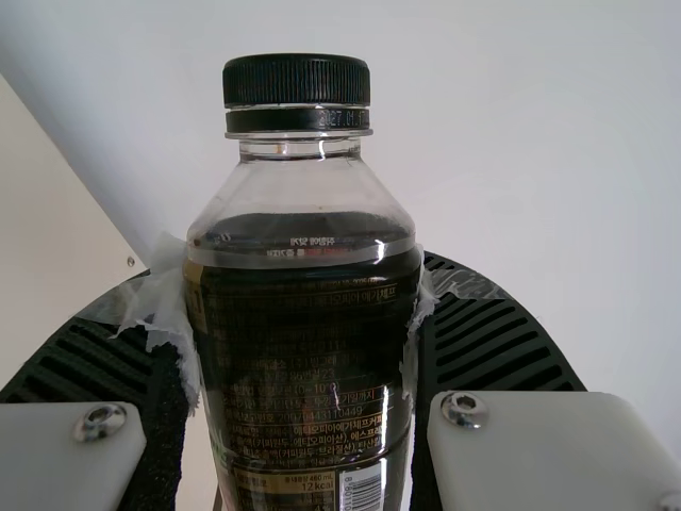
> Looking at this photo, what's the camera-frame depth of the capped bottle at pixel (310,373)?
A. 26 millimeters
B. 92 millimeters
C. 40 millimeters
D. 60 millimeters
B
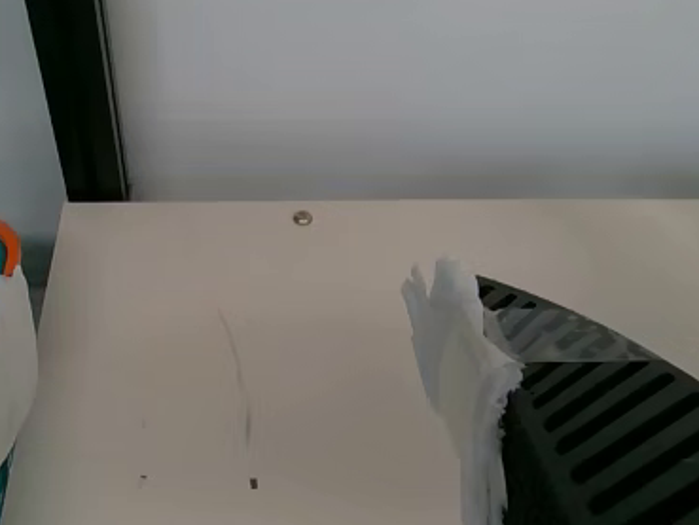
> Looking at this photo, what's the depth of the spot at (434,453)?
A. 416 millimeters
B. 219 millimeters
A
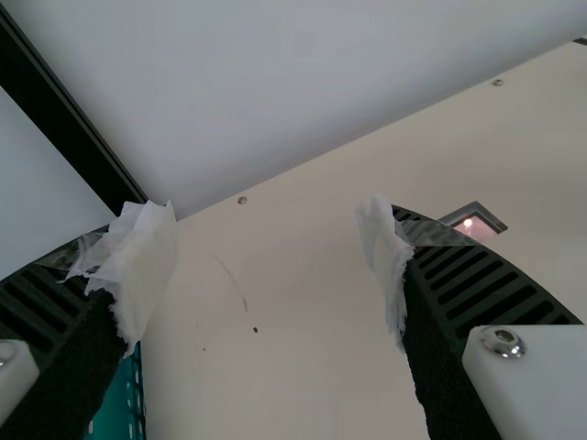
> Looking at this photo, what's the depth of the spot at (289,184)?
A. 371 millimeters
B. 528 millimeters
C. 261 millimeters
B
